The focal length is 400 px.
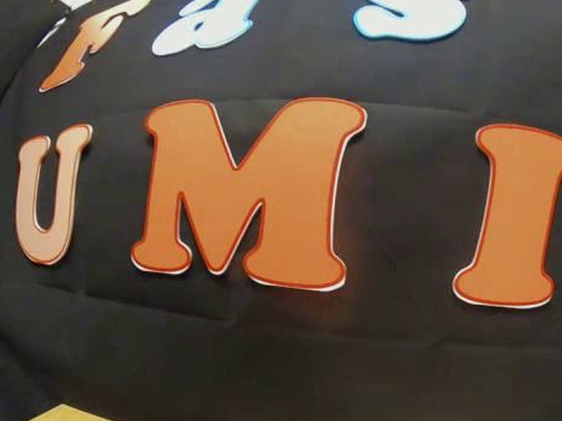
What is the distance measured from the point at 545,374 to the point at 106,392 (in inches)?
33.10

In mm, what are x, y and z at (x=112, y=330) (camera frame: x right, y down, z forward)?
(-334, 220, 649)

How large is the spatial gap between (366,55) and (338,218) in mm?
291

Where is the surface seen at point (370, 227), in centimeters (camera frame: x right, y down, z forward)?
(12.1, 2.6, 51.3)

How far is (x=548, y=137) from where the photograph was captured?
0.454m

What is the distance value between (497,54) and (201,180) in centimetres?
49.5

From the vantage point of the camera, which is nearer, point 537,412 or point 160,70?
point 537,412

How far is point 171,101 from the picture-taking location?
0.619 meters

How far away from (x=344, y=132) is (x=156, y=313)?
436 millimetres

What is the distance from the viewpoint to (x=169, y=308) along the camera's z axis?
1.986ft

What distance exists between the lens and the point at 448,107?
0.499m

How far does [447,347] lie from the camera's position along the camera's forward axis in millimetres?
482

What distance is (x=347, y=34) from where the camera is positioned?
563mm

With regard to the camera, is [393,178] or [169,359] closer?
[393,178]

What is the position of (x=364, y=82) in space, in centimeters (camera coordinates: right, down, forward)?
(10.5, -22.0, 53.8)

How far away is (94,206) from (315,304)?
0.442m

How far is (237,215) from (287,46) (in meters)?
0.317

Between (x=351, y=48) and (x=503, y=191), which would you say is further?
(x=351, y=48)

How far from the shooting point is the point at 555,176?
0.446 metres

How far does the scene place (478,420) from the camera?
466 mm

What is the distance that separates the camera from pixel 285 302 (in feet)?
1.795
